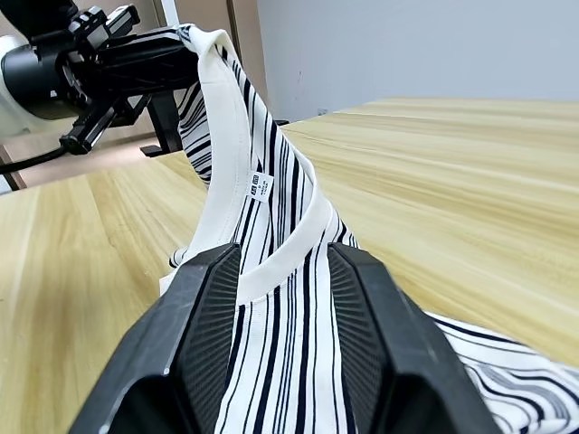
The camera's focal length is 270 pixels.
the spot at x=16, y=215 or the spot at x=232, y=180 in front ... spot at x=232, y=180
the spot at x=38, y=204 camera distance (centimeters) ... 45.1
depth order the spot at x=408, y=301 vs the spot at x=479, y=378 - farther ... spot at x=479, y=378
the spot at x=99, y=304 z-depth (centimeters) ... 23.4
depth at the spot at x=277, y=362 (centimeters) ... 15.8
